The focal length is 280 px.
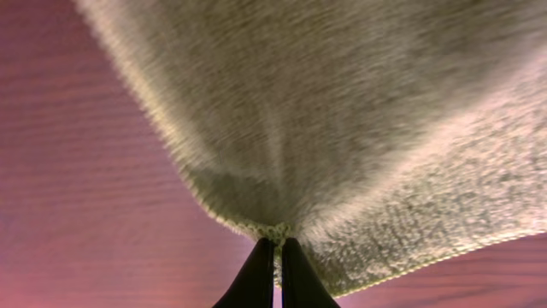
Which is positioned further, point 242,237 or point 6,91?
point 242,237

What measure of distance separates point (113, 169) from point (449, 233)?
0.126 m

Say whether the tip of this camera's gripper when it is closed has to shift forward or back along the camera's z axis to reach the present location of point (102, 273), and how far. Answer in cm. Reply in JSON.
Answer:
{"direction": "forward", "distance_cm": 4.2}

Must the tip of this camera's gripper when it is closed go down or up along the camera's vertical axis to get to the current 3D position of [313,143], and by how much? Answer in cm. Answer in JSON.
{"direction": "up", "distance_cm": 3.7}

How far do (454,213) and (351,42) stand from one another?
0.074 meters

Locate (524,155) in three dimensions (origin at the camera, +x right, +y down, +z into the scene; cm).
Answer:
(7.8, 0.0, 8.6)

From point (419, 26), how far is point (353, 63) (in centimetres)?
1.7

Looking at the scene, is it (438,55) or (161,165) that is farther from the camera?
(161,165)

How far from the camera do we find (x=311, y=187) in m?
0.090

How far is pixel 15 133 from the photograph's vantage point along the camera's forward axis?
86 millimetres

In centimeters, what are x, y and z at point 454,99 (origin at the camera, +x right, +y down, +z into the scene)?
(4.9, -1.5, 7.5)

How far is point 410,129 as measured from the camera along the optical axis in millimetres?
80

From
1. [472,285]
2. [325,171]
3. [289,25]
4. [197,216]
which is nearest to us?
[289,25]

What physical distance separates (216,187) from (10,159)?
0.071 meters

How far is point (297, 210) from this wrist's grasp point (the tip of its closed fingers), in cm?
1.7

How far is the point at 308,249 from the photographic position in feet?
0.341

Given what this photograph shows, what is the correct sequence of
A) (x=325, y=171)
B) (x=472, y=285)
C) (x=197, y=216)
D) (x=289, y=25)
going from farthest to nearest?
(x=472, y=285) > (x=197, y=216) > (x=325, y=171) > (x=289, y=25)

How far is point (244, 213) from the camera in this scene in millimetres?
98

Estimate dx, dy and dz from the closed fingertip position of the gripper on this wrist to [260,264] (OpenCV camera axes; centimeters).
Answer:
(-0.3, -0.5, -2.3)

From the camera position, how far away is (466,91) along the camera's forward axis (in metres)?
0.074

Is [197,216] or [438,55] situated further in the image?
[197,216]

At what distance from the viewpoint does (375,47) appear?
0.068m

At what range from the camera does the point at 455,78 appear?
7.2 centimetres

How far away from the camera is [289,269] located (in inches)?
2.75

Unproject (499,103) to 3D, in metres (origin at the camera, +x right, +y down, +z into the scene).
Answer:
(0.062, -0.014, 0.076)
